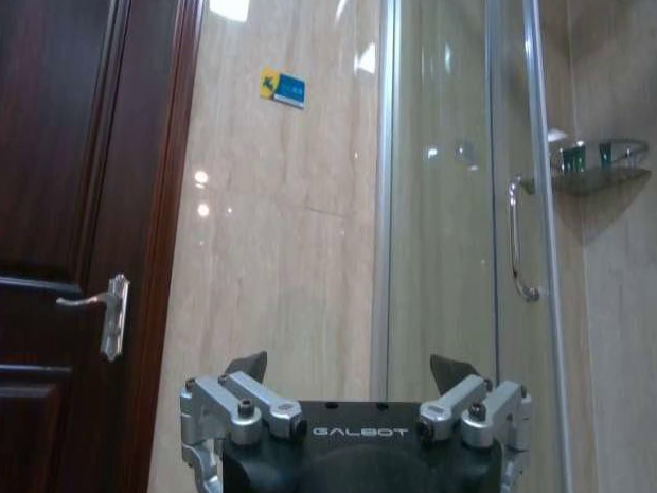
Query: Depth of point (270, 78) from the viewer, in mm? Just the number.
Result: 910
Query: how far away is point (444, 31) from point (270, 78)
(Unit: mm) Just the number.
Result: 466
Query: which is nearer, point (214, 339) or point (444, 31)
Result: point (214, 339)
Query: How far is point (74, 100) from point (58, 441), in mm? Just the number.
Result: 585
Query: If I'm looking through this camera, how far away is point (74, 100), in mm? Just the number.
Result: 835
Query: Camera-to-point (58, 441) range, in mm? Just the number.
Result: 736
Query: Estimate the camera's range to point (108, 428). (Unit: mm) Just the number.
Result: 766
